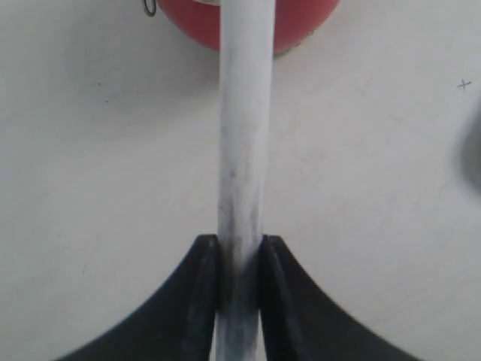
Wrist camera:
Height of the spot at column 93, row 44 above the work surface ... 0.0 centimeters.
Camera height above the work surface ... 28.8 centimeters.
